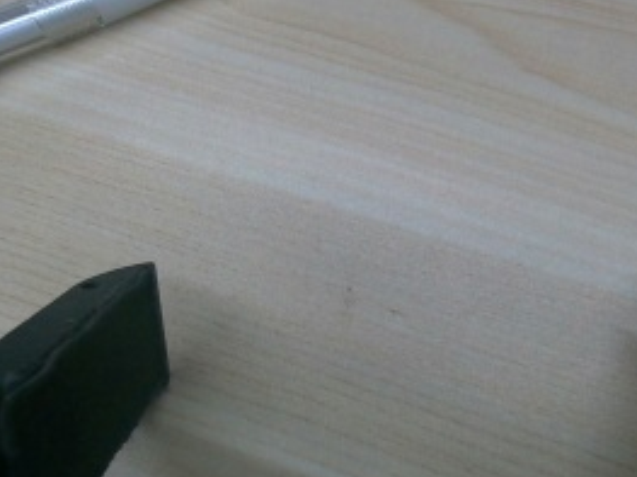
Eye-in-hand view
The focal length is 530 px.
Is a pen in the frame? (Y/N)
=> Y
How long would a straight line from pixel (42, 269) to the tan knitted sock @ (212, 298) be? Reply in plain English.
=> No tan knitted sock in view, so I can't say.
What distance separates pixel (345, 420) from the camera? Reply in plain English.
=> The camera is 9.3 cm from pixel (345, 420).
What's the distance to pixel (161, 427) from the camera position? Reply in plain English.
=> Estimated at 9.6 cm.
